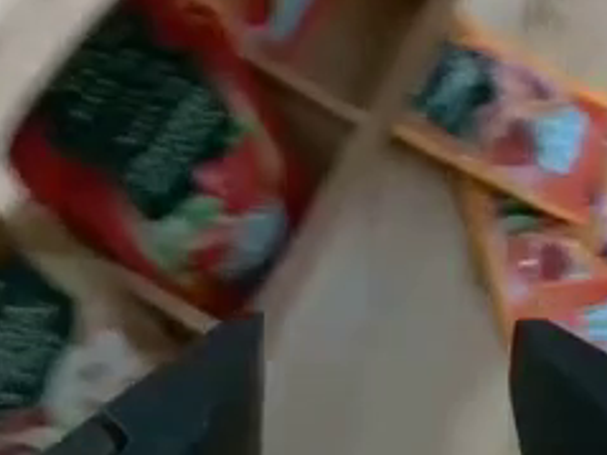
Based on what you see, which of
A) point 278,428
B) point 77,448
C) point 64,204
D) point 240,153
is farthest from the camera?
point 278,428

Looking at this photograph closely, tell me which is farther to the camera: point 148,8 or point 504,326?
point 504,326

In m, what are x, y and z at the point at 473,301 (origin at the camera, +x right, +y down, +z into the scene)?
(0.060, 0.026, 0.288)

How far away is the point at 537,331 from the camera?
0.10 m

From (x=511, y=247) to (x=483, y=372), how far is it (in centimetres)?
4.5

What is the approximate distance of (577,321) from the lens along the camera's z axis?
278mm

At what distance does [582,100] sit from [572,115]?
1.3cm

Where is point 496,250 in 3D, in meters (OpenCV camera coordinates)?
(0.069, 0.008, 0.290)

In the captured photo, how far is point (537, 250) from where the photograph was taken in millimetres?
291

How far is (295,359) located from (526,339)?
6.92 inches

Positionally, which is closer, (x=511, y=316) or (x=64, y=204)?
(x=64, y=204)

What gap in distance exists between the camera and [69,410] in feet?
0.68

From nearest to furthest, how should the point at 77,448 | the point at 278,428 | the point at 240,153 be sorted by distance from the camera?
the point at 77,448
the point at 240,153
the point at 278,428

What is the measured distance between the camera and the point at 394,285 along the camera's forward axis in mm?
285

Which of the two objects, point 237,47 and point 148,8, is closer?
point 148,8

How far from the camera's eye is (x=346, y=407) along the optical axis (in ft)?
0.88

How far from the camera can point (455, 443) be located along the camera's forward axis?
27.1cm

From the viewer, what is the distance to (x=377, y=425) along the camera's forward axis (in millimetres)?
269

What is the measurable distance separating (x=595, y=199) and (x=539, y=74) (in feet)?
0.18

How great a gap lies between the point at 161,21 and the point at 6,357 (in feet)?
0.31

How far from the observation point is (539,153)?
0.978ft

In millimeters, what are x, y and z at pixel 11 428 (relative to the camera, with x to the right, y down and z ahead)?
(-68, 47, 195)

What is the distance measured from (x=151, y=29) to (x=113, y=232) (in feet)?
0.18
